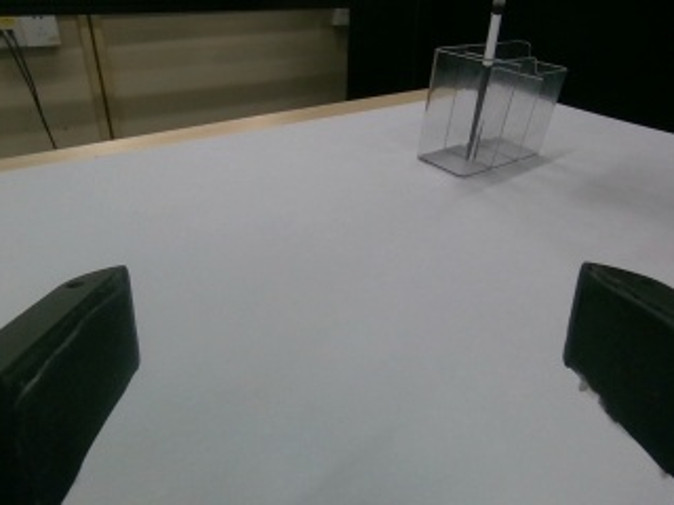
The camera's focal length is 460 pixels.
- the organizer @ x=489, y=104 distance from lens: 39 centimetres
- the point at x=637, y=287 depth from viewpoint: 8 centimetres
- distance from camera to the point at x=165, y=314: 24 centimetres
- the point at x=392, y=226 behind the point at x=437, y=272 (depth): 5 centimetres
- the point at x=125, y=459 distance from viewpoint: 17 centimetres
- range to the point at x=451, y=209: 37 centimetres
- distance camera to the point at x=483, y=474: 18 centimetres
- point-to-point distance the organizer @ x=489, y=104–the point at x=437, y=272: 18 centimetres
